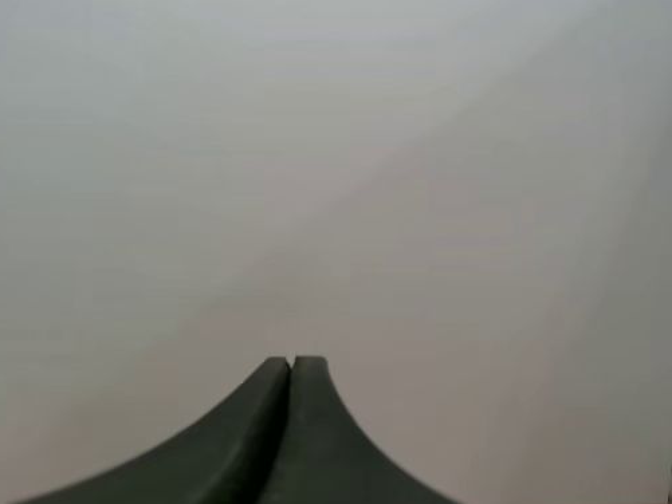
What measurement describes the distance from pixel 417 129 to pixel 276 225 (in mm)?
162

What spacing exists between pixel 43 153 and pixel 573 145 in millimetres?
497

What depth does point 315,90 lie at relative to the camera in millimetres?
472

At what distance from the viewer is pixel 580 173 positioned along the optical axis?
0.507m

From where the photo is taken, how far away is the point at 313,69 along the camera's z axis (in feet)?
1.536

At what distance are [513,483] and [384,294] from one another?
264 mm

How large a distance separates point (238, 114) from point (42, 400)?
0.341 metres

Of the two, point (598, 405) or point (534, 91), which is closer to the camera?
point (534, 91)

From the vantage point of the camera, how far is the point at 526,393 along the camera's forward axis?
0.550m

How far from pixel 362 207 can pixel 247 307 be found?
149mm

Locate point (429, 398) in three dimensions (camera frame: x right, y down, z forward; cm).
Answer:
(9.8, 15.3, 54.4)

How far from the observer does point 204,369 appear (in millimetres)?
523

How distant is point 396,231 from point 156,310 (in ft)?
0.801

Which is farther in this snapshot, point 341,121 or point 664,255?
point 664,255

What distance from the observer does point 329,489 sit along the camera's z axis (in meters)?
0.061

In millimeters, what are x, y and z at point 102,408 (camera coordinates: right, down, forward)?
(-232, 156, 526)

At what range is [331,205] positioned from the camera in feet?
1.626

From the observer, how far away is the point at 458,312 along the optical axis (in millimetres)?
527

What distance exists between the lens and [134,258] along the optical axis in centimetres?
49.5

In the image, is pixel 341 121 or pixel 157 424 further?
pixel 157 424

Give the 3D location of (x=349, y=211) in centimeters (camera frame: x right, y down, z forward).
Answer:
(1.3, -3.9, 49.8)
